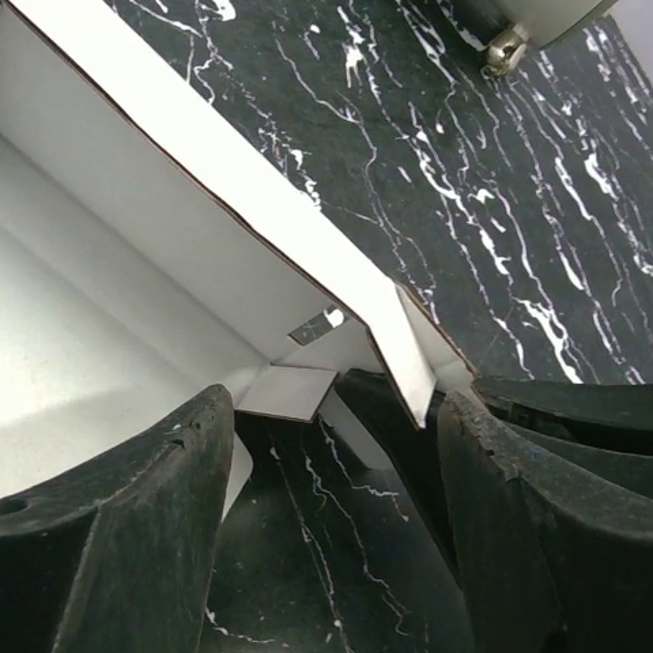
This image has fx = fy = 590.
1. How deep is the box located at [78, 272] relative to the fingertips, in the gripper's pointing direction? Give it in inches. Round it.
Roughly 2 inches.
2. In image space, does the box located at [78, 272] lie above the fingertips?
Yes.
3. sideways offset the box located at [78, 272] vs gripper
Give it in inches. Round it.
Left: 3 inches.
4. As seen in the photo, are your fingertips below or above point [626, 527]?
Above.
